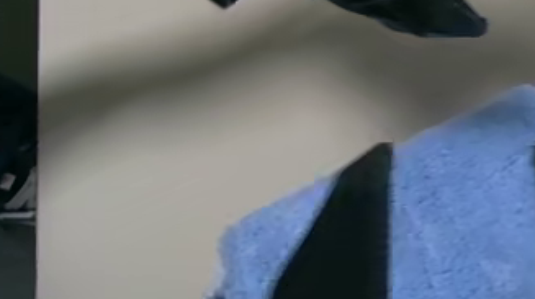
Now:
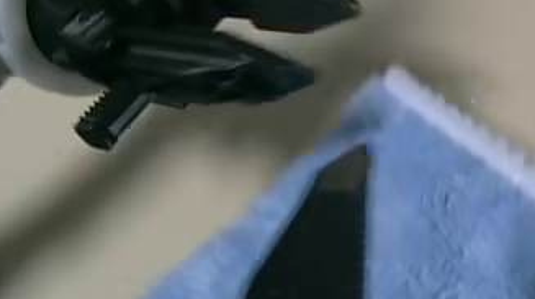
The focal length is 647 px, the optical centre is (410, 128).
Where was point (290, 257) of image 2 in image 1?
on the gripper
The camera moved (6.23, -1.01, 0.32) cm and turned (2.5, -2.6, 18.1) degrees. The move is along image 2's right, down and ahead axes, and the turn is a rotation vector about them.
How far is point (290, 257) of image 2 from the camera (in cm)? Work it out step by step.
Same point in image 1: it moves with the camera, so can't triangulate
Depth by eye ≈ 9.4 cm
